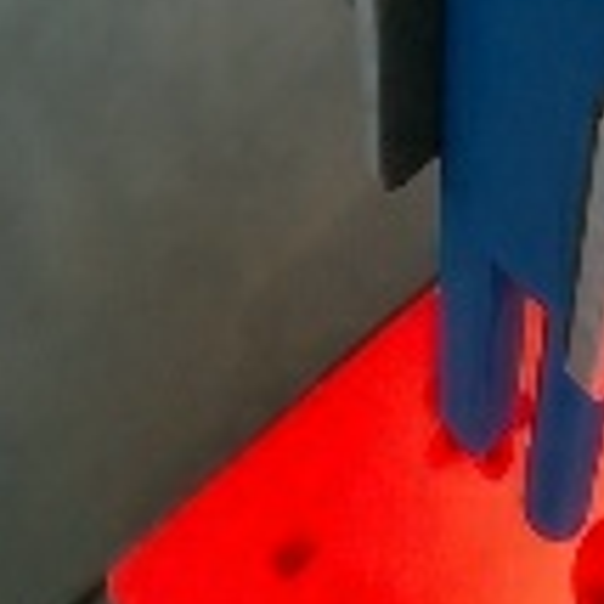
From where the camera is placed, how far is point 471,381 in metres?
0.182

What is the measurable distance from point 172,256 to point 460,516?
0.437ft

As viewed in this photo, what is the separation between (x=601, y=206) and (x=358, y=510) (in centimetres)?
17.5

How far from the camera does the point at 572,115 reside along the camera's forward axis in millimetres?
128

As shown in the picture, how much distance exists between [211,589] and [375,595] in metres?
0.049

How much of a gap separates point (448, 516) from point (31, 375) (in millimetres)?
147

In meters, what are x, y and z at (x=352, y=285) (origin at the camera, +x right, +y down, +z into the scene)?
(0.022, -0.005, 0.367)

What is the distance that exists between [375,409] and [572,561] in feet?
0.248

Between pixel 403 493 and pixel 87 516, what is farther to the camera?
pixel 87 516

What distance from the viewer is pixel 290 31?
0.361 metres

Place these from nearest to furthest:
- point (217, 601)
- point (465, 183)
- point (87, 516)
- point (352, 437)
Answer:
point (465, 183) → point (217, 601) → point (352, 437) → point (87, 516)

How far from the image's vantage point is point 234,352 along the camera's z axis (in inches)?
13.65

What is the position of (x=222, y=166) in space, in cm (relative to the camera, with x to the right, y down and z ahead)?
(-2.8, -3.8, 34.8)

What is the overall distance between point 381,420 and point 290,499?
3.6 cm

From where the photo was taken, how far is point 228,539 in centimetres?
27.5

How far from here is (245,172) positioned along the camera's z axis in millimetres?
351

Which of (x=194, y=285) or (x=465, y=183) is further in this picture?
(x=194, y=285)

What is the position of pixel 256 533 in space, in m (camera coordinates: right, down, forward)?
(-0.013, 0.054, 0.275)

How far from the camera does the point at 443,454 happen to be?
0.935 feet

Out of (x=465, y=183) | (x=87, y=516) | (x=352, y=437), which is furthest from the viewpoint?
(x=87, y=516)

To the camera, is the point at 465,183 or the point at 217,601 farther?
the point at 217,601

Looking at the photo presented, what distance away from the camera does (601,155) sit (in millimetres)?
107

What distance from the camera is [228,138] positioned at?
34.9 cm
